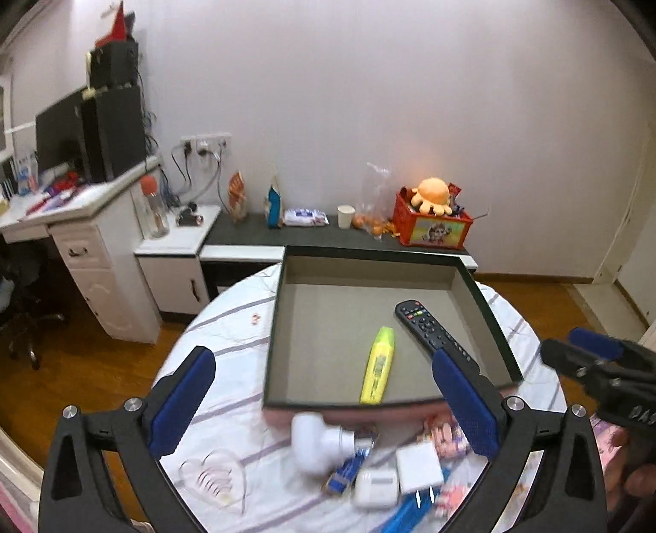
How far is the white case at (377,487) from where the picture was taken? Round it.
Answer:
Estimated at 17 cm.
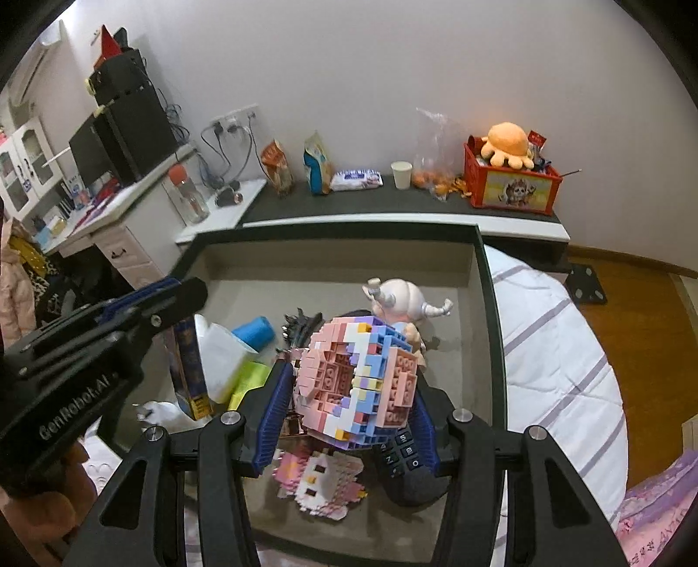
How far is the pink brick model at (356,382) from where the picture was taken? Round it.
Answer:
Estimated at 9 cm.
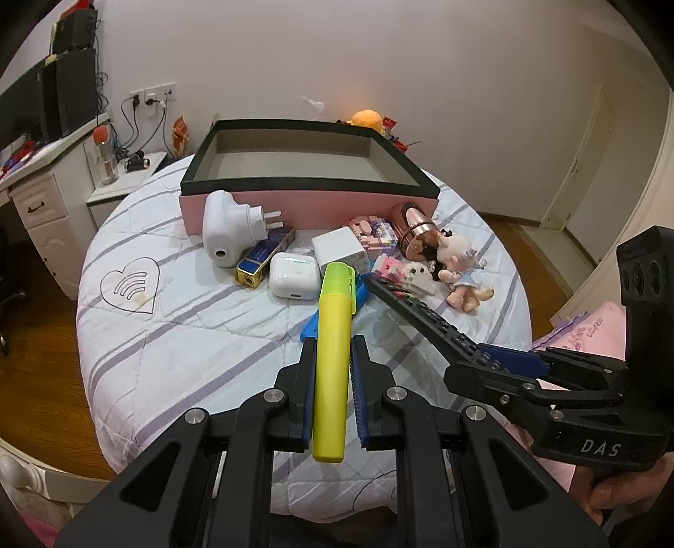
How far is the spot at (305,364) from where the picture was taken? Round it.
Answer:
Estimated at 10 cm.
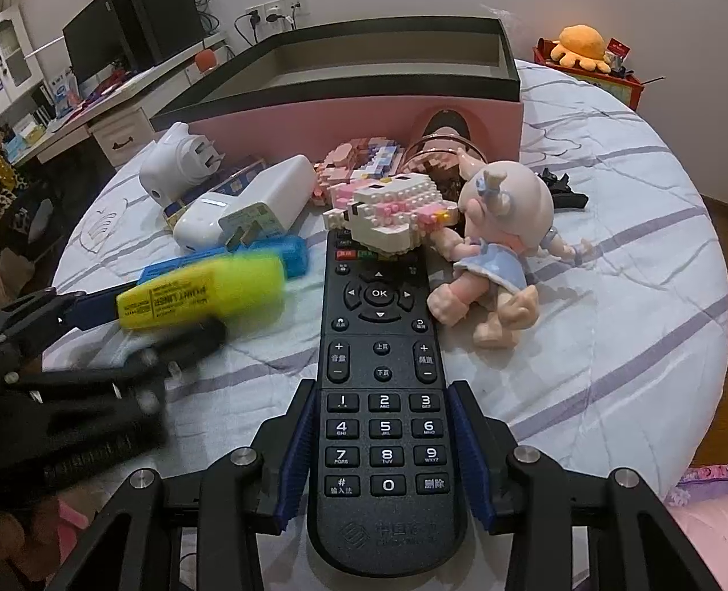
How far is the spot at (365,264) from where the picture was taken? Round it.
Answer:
Estimated at 15 cm.
